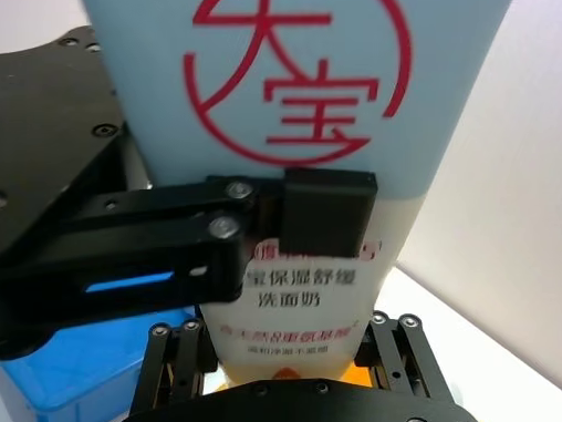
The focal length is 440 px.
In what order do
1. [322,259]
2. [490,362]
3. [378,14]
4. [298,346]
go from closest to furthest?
[378,14]
[322,259]
[298,346]
[490,362]

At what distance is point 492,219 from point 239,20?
1.485ft

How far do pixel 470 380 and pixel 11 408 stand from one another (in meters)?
0.410

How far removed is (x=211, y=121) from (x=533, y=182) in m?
0.421

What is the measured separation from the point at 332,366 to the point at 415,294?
16.14 inches

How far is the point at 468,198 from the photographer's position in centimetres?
47.2

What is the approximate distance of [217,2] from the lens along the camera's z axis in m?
0.066

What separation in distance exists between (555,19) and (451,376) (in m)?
0.333

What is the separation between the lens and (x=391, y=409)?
0.110 meters

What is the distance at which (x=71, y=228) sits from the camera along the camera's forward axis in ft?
0.209

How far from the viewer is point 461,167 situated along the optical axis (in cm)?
46.5

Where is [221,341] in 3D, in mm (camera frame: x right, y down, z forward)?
(-18, 40, 132)

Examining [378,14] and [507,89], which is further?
[507,89]

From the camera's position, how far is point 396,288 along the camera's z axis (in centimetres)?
52.3

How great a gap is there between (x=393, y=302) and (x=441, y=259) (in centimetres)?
8.0

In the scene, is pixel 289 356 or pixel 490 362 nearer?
pixel 289 356

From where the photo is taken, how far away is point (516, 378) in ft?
1.455

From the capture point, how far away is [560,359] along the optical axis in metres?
0.450

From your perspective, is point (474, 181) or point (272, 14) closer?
point (272, 14)

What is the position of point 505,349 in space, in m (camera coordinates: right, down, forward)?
(0.244, 0.151, 0.475)

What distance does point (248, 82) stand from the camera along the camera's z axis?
0.245 feet

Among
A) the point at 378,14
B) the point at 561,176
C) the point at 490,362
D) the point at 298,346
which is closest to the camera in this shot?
the point at 378,14

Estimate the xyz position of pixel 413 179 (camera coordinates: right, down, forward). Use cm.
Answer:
(2.4, -0.6, 8.0)
